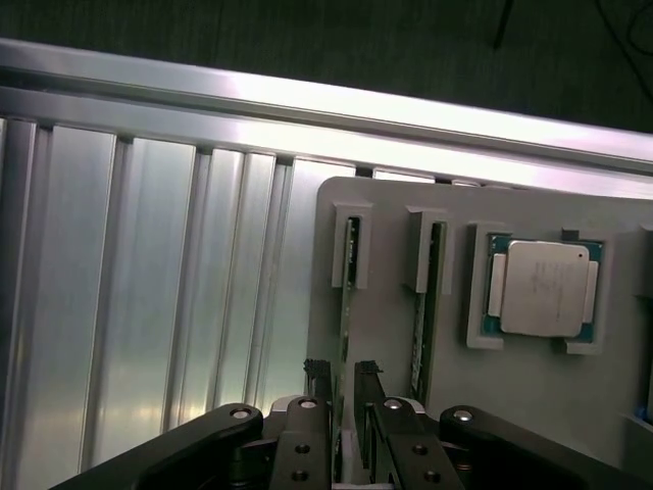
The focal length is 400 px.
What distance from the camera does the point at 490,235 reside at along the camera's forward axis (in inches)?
7.22

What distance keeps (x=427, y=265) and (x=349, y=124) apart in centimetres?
8.0

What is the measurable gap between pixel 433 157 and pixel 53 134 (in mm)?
186

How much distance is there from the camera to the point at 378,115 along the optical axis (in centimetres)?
19.7

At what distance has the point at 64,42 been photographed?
0.999 meters

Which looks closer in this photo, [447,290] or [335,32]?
[447,290]

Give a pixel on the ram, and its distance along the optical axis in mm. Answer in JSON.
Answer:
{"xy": [349, 296], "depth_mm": 191}

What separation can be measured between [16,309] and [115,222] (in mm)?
67

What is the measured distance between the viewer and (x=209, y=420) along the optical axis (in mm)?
96

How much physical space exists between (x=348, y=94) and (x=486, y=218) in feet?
0.296

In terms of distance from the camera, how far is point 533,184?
0.200 metres

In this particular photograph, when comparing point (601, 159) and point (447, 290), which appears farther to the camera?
point (601, 159)

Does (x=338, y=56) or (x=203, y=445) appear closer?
(x=203, y=445)

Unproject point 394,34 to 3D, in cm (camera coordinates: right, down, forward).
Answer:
(17.5, -55.0, 101.9)

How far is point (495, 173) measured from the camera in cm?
20.0

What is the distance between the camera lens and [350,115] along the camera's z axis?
0.197 metres

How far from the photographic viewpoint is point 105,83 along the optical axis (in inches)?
7.59

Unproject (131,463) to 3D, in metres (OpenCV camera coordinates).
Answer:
(-0.038, 0.042, 0.078)
